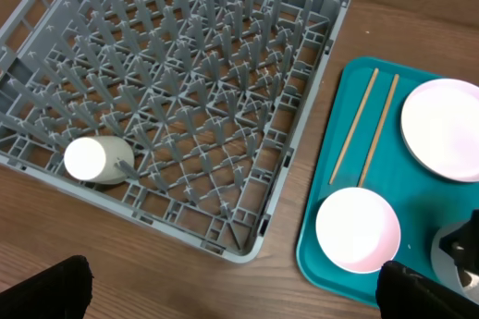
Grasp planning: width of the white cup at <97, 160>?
about 6.3 cm
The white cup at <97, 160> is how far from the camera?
about 39.1 cm
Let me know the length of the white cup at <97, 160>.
about 9.6 cm
